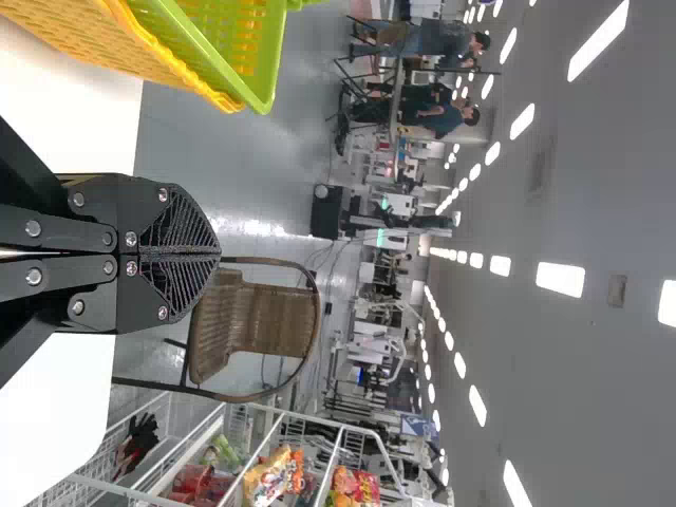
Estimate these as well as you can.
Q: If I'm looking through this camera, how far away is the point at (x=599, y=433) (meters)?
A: It's roughly 3.12 metres from the lens.
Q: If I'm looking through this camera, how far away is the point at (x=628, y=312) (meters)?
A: It's roughly 2.97 metres from the lens.
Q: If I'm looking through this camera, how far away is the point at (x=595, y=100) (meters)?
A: It's roughly 4.03 metres from the lens.
